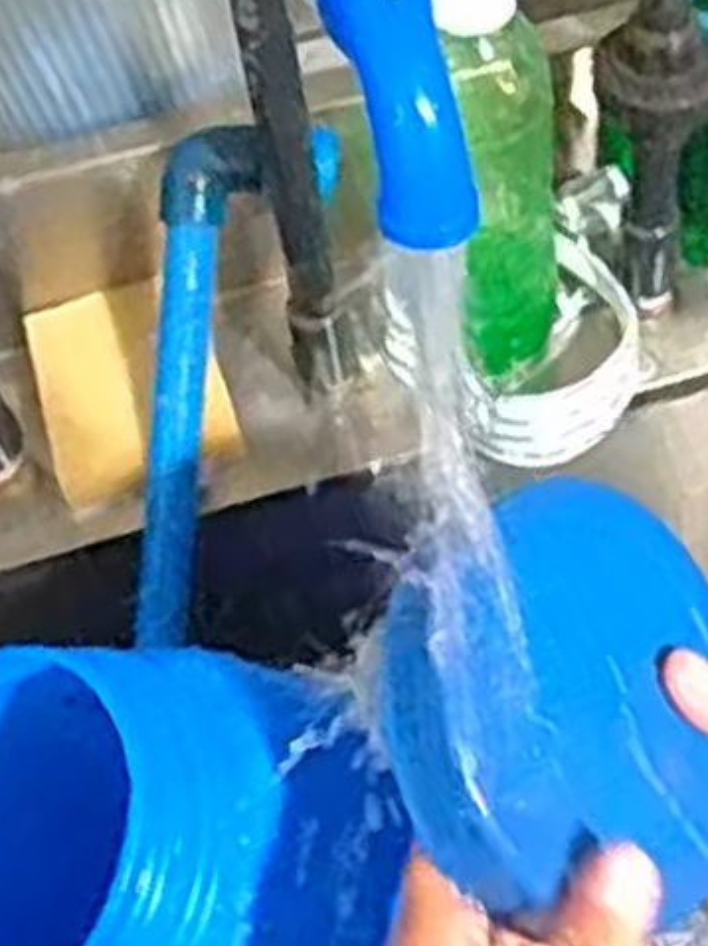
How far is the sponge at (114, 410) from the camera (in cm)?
67.1
